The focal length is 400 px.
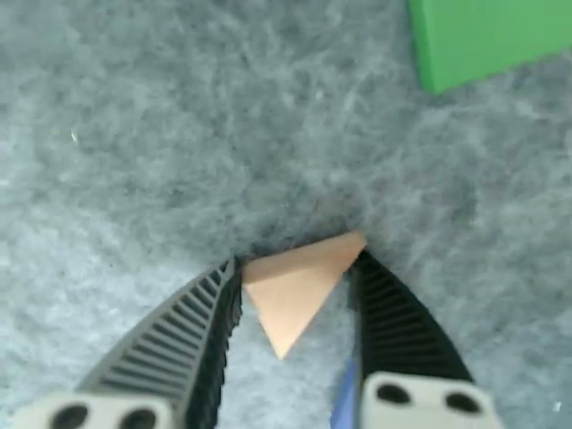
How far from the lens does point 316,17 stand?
8.7 centimetres

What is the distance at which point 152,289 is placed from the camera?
11.7 centimetres

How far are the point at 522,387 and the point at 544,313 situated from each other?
0.119 feet

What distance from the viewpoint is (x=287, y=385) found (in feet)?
0.457

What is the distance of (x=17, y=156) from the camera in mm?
97

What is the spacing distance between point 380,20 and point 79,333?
11.9cm

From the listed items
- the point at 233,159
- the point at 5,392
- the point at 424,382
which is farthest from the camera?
the point at 5,392

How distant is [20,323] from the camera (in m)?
0.119

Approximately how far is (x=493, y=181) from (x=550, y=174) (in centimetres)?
1.5

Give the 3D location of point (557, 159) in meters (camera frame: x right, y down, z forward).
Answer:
(0.071, -0.015, 0.106)

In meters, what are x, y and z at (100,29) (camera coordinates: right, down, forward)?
(-0.039, -0.039, 0.085)

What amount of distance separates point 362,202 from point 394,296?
1.00 inches

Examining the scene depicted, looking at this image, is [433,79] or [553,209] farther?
[553,209]

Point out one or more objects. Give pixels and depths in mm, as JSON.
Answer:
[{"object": "pale orange triangle", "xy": [295, 290], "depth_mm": 109}]

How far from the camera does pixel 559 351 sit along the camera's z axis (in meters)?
0.141

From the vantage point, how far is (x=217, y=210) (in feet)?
0.349

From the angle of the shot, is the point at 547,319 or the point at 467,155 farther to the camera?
the point at 547,319

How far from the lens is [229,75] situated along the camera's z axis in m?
0.091
